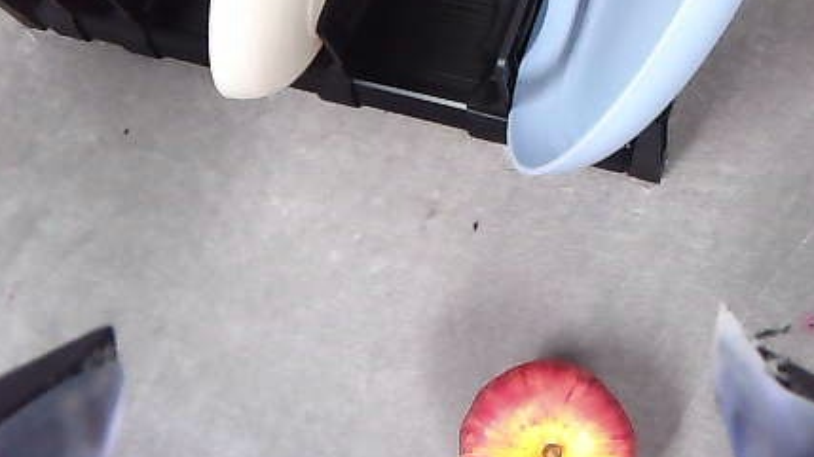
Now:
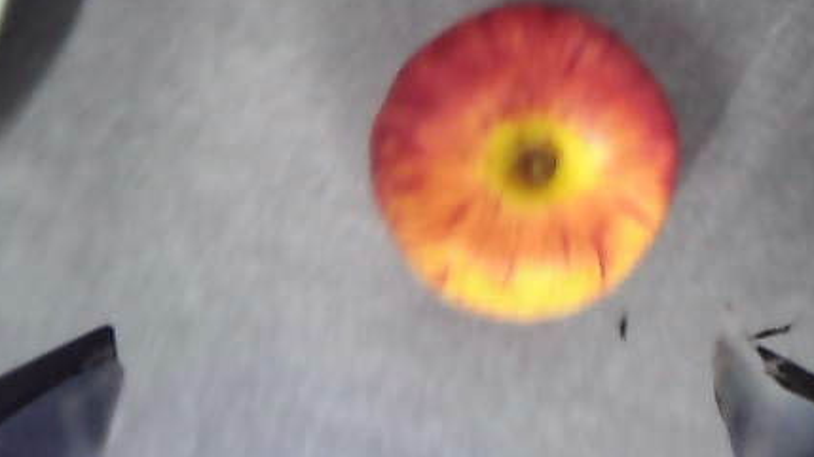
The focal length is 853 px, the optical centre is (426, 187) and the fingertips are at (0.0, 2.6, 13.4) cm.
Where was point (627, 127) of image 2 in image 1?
[600, 433]
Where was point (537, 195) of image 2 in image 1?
out of view
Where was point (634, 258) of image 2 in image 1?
out of view
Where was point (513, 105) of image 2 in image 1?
[537, 418]
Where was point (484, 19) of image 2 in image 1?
[522, 369]
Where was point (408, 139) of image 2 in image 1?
[480, 434]
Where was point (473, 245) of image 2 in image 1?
out of view
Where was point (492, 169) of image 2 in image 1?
[526, 453]
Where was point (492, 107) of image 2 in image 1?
[526, 418]
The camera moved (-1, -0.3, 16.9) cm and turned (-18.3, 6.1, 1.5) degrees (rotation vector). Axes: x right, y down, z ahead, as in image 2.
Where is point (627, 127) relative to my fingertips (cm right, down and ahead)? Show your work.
Match in image 1: (600, 433)
Lens distortion: small
Without the rotation = (600, 433) rotated by (18.3, -6.1, -1.5) degrees = (504, 149)
Disparity in x = 504 - 627 = -123 px
Pixels from centre = 504 - 426 = 78 px
Depth = (focal length × move right - pixels from centre × move ahead) / disparity = (853 × (-1) - 78 × 16.9) / (-123) = (-853 - 1318.2) / (-123) = -2171.2 / (-123) = 17.7 cm
Right of the camera = (x - centre x) × depth / focal length = (627 - 426) × 17.7 / 853 = 4.2 cm
Down from the camera = (y - centre y) × depth / focal length = (127 - 187) × 17.7 / 853 = -1.2 cm
From the fingertips = (right, down, depth) - fingertips = (4.2, -1.2, 17.7) - (0.0, 2.6, 13.4) = (4.2, -3.8, 4.3) cm
Between the fingers? no
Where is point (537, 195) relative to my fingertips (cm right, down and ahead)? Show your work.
Match in image 1: out of view, so can't triangulate
Estimated depth ≈ 18.1 cm
Right of the camera = (x - centre x) × depth / focal length = (537 - 426) × 18.1 / 853 = 2.4 cm
Down from the camera = (y - centre y) × depth / focal length = (195 - 187) × 18.1 / 853 = 0.2 cm
From the fingertips = (right, down, depth) - fingertips = (2.4, 0.2, 18.1) - (0.0, 2.6, 13.4) = (2.4, -2.4, 4.7) cm
Between the fingers? no
